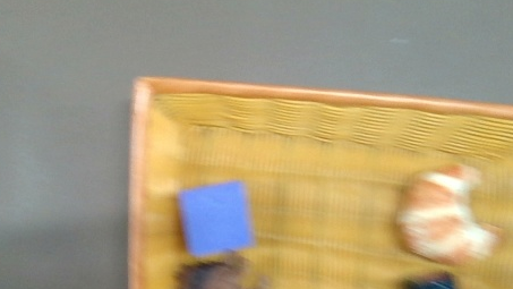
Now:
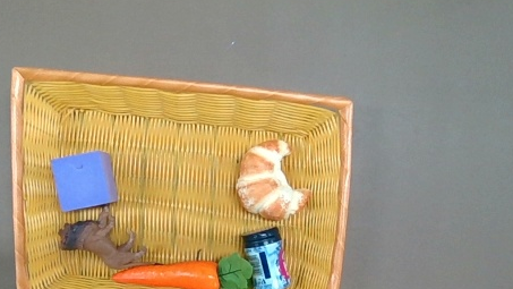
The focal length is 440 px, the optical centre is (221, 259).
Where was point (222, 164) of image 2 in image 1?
[378, 193]
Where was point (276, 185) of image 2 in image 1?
[460, 222]
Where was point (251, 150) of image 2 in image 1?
[423, 176]
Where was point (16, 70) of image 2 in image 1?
[141, 81]
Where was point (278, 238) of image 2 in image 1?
[455, 288]
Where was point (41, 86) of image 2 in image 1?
[168, 99]
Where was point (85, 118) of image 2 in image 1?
[212, 137]
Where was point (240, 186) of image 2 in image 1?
[409, 222]
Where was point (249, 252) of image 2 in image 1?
out of view
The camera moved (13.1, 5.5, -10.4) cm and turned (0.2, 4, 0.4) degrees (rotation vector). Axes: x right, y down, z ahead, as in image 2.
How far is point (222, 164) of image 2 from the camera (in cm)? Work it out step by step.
In image 1: (378, 193)
Lens distortion: small
Corrected for the turn = (378, 193) rotated by (-0.2, -4, -0.4) degrees = (344, 195)
Parallax in x = 344 - 222 = 122 px
Pixels from centre = 344 - 221 = 123 px
Depth = (focal length * move right - pixels from centre * move ahead) / parallax = (440 * 13.1 - 123 * (-10.4)) / 122 = (5764 - (-1279.2)) / 122 = 7043.2 / 122 = 57.7 cm
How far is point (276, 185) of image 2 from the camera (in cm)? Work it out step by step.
In image 1: (460, 222)
Lens distortion: small
Corrected for the turn = (460, 222) rotated by (-0.2, -4, -0.4) degrees = (421, 223)
Parallax in x = 421 - 276 = 145 px
Pixels from centre = 421 - 221 = 200 px
Depth = (focal length * move right - pixels from centre * move ahead) / parallax = (440 * 13.1 - 200 * (-10.4)) / 145 = (5764 - (-2080)) / 145 = 7844 / 145 = 54.1 cm
